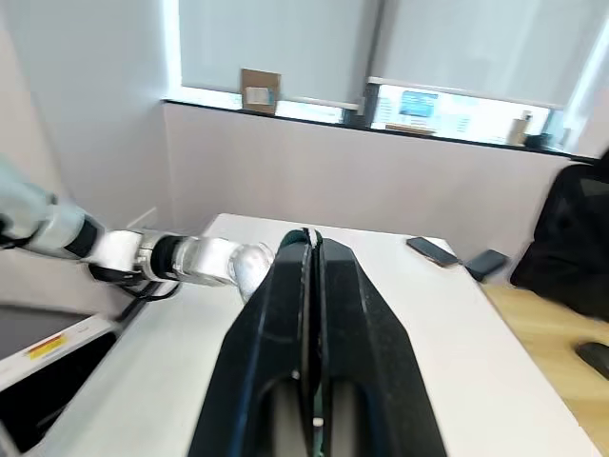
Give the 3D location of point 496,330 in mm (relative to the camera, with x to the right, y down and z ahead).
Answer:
(391, 185, 600)

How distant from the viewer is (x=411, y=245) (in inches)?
35.79

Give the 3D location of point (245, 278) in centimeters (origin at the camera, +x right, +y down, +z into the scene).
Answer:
(-7.1, 4.3, 33.3)

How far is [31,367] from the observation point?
0.83m

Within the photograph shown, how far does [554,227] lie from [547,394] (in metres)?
0.54

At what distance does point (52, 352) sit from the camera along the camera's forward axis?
0.88 meters

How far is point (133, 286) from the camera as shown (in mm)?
374

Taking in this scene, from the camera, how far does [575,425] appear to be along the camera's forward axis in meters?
0.42

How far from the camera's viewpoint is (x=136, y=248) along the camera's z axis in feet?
1.18

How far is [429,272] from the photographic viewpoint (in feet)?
2.58

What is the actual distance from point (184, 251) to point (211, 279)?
48mm

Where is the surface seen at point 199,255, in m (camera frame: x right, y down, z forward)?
(-0.130, 0.017, 0.347)

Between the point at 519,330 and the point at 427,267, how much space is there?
0.848 ft

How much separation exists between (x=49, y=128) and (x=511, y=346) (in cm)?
140.9

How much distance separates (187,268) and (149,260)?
2.09 inches

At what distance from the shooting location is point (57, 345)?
2.975 ft

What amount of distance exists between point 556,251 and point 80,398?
3.518 feet

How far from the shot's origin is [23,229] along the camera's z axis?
11.11 inches
